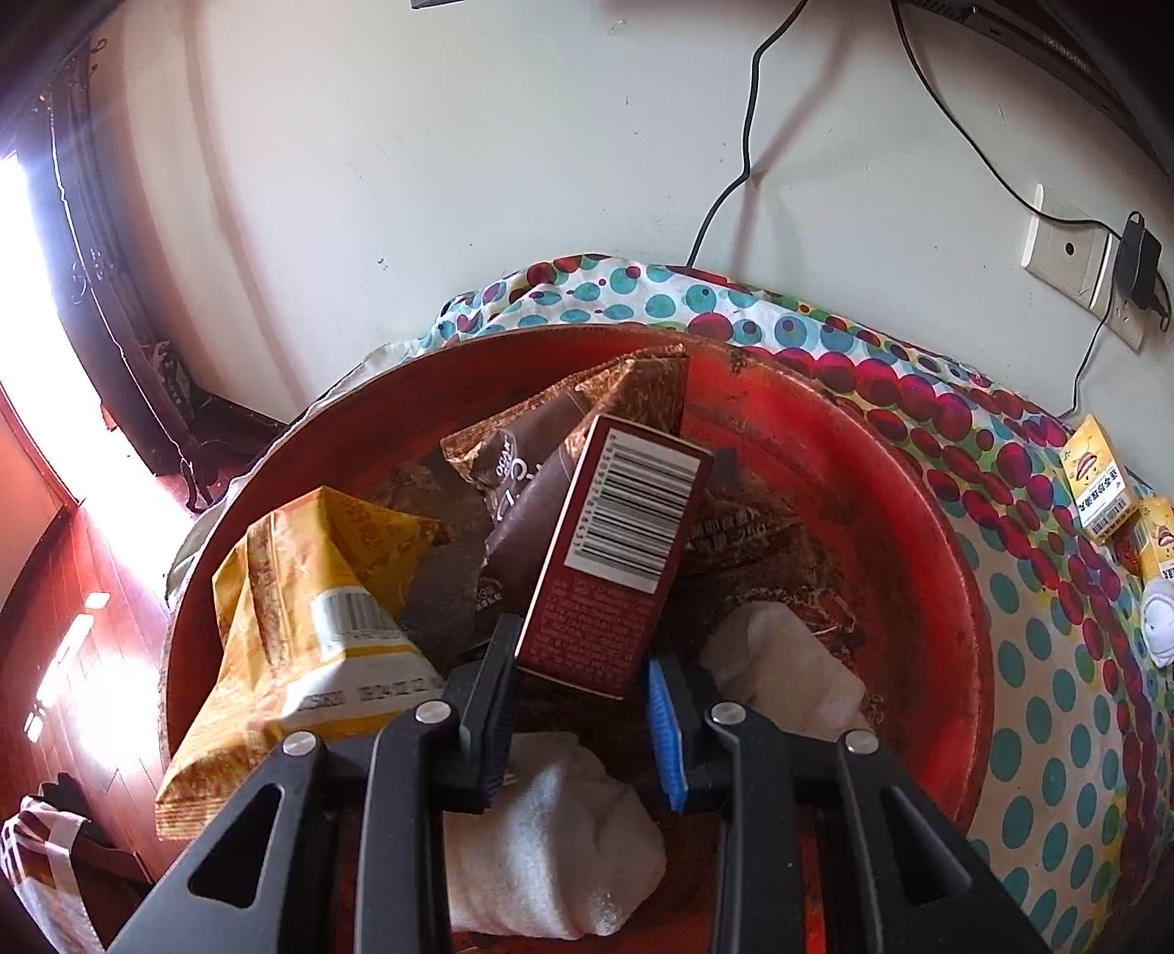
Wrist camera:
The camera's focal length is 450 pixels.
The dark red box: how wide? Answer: about 2.8 cm
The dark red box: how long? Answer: about 6.1 cm
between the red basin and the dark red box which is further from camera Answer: the red basin
